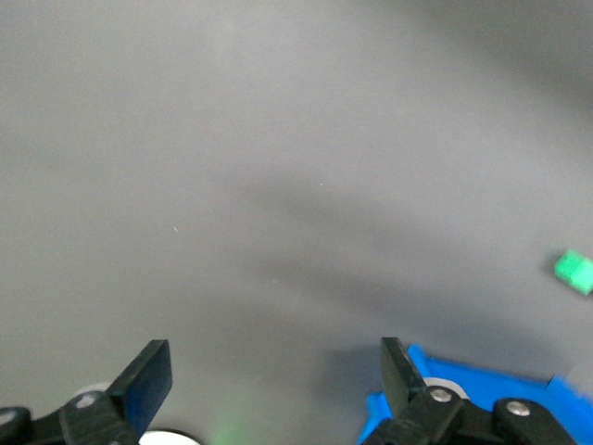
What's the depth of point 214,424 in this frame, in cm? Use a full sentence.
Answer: The camera sees point 214,424 at a depth of 62.7 centimeters.
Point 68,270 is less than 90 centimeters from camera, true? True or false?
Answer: True.
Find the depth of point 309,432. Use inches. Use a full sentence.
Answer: Point 309,432 has a depth from the camera of 25.3 inches.
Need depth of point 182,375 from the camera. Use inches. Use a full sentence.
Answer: Point 182,375 sits 23.2 inches from the camera.
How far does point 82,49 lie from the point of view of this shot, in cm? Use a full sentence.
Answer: Seen from the camera, point 82,49 lies at a depth of 41.9 centimeters.
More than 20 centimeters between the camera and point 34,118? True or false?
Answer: True.
